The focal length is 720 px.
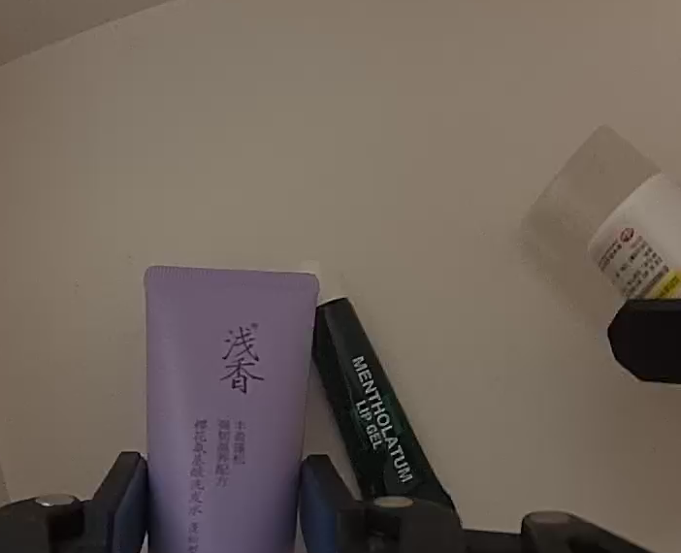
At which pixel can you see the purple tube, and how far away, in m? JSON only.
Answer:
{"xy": [225, 415], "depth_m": 0.132}

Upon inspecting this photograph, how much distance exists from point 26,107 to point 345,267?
0.417 ft

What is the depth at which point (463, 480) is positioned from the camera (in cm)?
20.3

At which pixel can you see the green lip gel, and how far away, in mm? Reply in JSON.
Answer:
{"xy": [373, 420], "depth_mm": 196}

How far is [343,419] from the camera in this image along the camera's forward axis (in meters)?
0.198

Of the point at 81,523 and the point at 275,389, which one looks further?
the point at 275,389

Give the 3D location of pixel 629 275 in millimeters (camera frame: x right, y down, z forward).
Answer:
(64, -1, 152)

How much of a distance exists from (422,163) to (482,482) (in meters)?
0.104

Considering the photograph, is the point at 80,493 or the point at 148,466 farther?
the point at 80,493

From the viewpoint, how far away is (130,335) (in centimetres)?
21.1

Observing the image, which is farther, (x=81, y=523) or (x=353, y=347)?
(x=353, y=347)

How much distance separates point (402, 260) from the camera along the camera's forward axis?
0.226 m

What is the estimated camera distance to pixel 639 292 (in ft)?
0.493

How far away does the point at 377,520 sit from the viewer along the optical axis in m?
0.102

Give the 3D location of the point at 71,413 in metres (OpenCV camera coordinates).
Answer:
(-0.079, 0.041, 0.201)

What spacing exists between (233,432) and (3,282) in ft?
0.405

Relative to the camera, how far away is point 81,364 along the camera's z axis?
0.207m

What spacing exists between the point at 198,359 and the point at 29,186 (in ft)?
0.422

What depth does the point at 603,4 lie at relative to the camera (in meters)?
0.271
